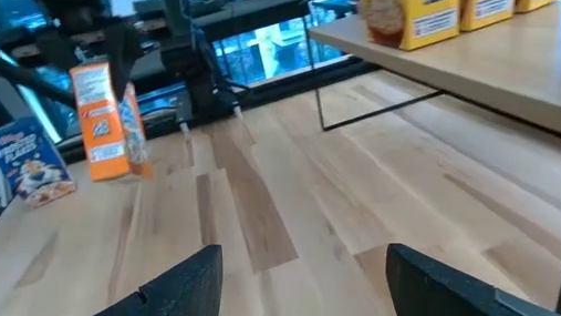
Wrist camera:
The orange box near [111, 122] sits, compared with the yellow box near [412, 22], to the left in the photo.
The yellow box near [412, 22] is the target; the vertical direction the orange box near [111, 122] needs to travel in the image is up.
